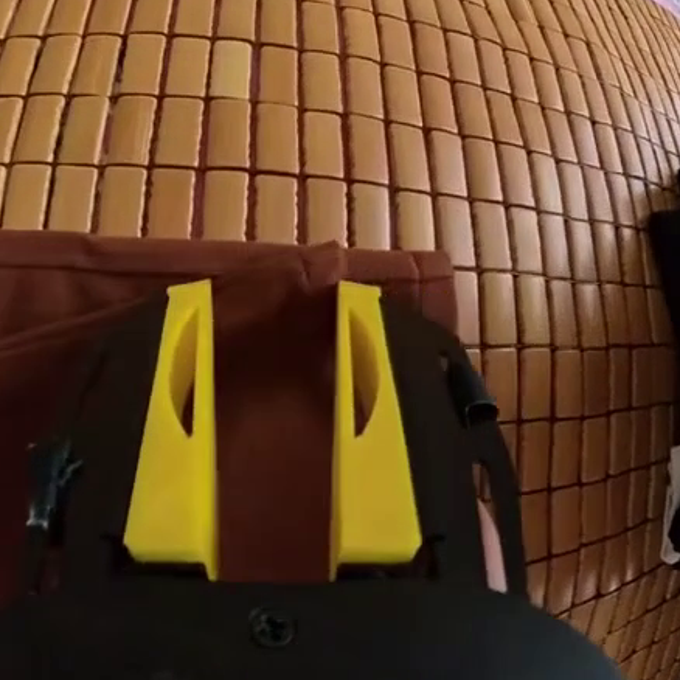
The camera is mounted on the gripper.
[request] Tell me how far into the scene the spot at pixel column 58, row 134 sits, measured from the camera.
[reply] About 165 millimeters
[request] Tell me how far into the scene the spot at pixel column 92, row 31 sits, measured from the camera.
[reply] About 168 millimeters
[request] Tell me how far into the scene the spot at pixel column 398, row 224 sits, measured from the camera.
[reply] About 213 millimeters
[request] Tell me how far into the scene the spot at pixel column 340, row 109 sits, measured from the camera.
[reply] About 207 millimeters
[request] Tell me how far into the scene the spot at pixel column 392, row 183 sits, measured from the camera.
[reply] About 213 millimeters
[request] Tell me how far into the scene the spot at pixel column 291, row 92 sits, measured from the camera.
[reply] About 199 millimeters
